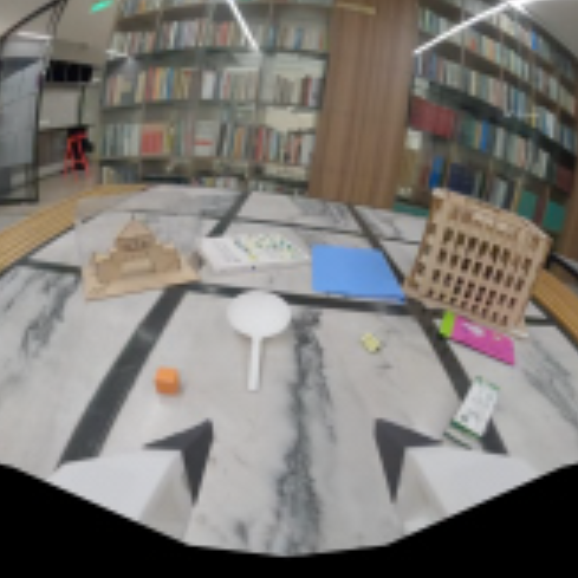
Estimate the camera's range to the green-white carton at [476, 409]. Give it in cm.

38.2 cm

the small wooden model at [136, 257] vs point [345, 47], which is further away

point [345, 47]

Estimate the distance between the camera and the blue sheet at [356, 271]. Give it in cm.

85.3 cm

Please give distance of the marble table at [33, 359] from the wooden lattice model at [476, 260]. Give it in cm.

96.6 cm

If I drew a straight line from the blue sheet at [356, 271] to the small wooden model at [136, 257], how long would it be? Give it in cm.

57.9 cm

